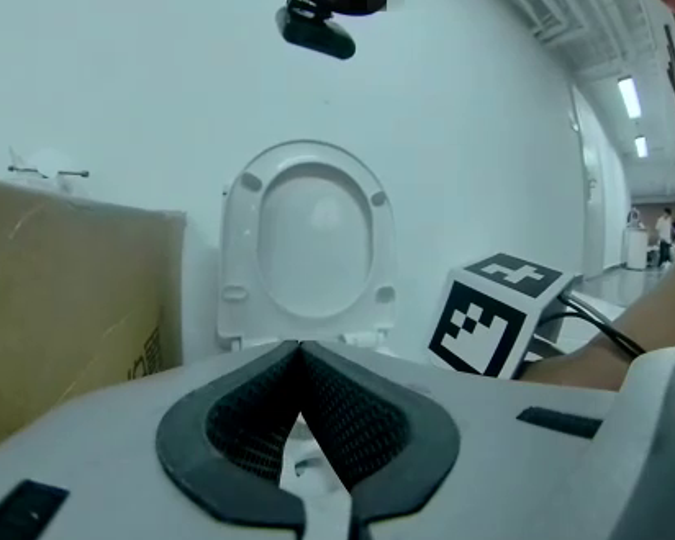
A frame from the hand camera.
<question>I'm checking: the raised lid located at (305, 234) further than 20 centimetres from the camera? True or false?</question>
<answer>True</answer>
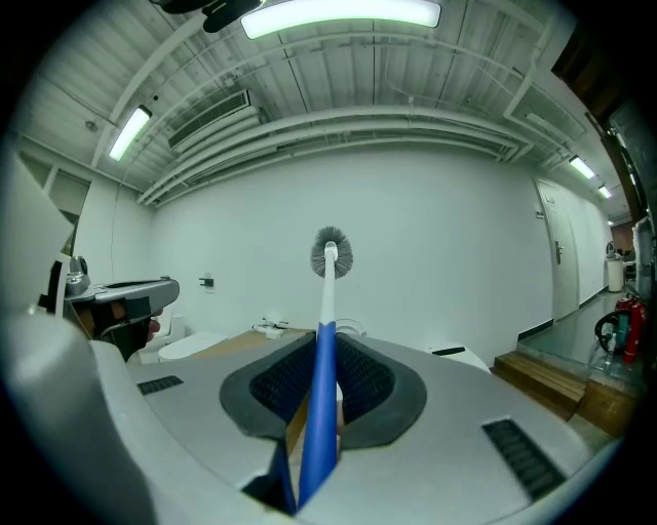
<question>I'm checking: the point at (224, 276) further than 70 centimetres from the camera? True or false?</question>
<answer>True</answer>
